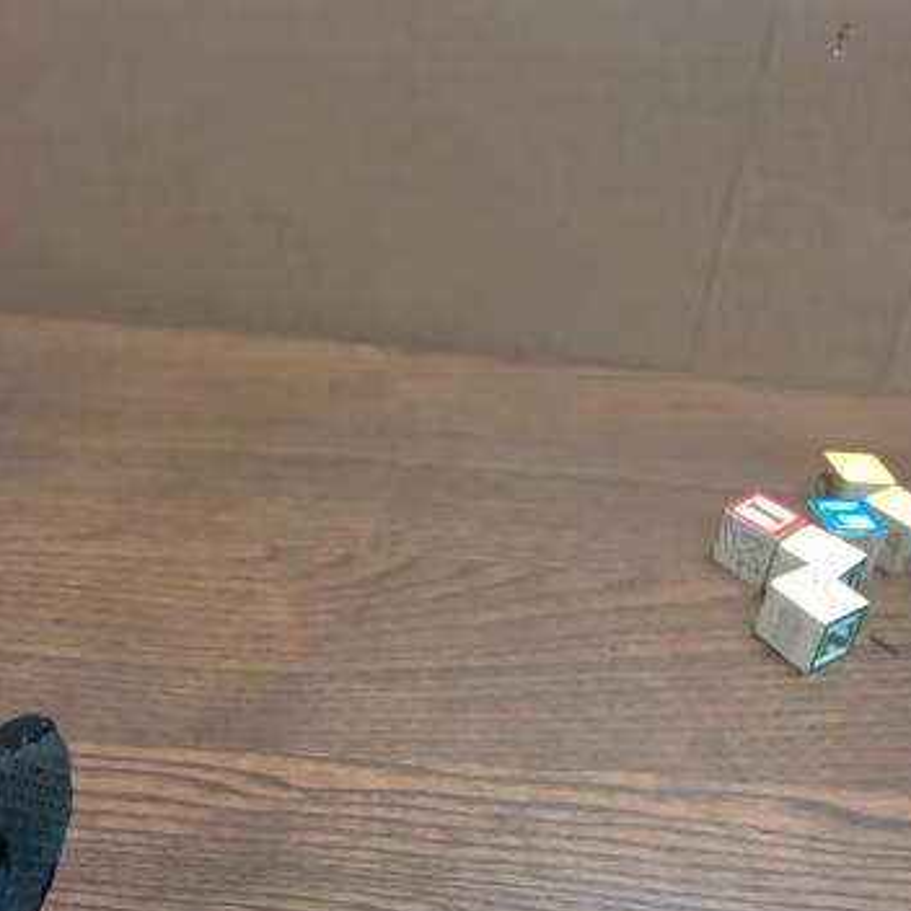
Assuming x increases rightward, does the pale cube at <762, 521> have a larger x-coordinate than the image's centre pixel?
=> yes
Does the pale cube at <762, 521> appear somewhere other than left of the photo's centre?
=> yes
